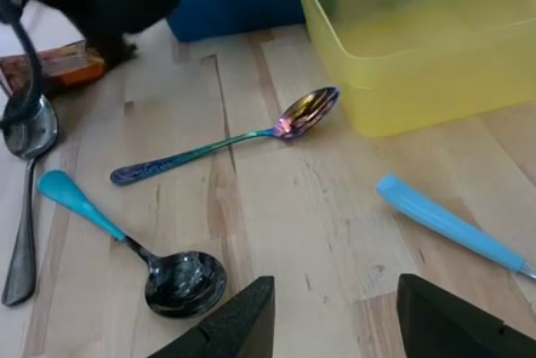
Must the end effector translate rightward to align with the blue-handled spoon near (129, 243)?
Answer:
no
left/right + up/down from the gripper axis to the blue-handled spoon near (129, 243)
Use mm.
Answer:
117 millimeters left and 39 millimeters down
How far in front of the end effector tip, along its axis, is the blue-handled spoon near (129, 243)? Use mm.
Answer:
about 125 millimeters
